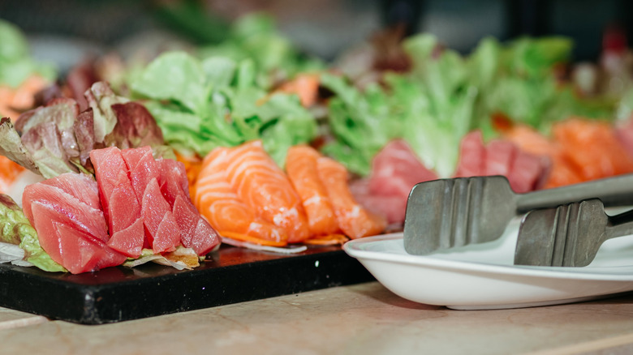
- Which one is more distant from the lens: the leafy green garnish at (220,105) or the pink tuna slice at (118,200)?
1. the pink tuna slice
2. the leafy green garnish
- 2.
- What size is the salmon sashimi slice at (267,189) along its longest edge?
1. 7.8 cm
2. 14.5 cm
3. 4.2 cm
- 1.
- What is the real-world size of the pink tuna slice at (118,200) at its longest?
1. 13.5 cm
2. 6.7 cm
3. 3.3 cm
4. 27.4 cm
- 2.
